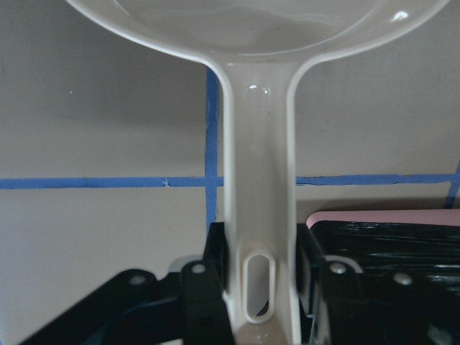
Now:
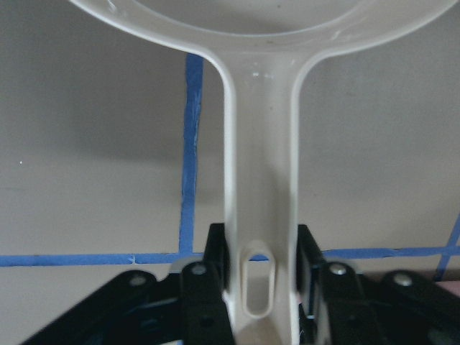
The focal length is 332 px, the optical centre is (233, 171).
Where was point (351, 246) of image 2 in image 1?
[362, 172]
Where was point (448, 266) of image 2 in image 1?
[458, 194]
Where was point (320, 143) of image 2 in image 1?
[329, 71]
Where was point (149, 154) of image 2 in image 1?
[177, 85]
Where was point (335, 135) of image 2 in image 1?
[343, 63]
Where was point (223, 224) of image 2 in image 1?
on the gripper
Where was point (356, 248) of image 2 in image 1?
[367, 174]
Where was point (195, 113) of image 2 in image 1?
hidden
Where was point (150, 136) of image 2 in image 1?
[177, 68]
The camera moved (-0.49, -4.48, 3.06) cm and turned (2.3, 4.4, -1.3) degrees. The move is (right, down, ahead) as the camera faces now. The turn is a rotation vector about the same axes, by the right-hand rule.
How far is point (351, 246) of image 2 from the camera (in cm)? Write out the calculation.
Same point in image 1: (362, 172)
Lens distortion: small
Corrected for the turn = (362, 172) rotated by (-2.3, -4.4, 1.3) degrees = (333, 188)
Shift in y = 188 - 246 = -58 px
Pixels from centre = 188 - 171 = 17 px
Depth = (focal length × move down - pixels from centre × move ahead) / shift = (332 × (-4.48) - 17 × 3.06) / (-58) = (-1487.36 - 52.02) / (-58) = -1539.38 / (-58) = 26.5 cm
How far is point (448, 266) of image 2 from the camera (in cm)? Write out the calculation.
Same point in image 1: (458, 194)
Lens distortion: small
Corrected for the turn = (458, 194) rotated by (-2.3, -4.4, 1.3) degrees = (423, 211)
Shift in y = 211 - 266 = -55 px
Pixels from centre = 211 - 171 = 40 px
Depth = (focal length × move down - pixels from centre × move ahead) / shift = (332 × (-4.48) - 40 × 3.06) / (-55) = (-1487.36 - 122.4) / (-55) = -1609.76 / (-55) = 29.3 cm
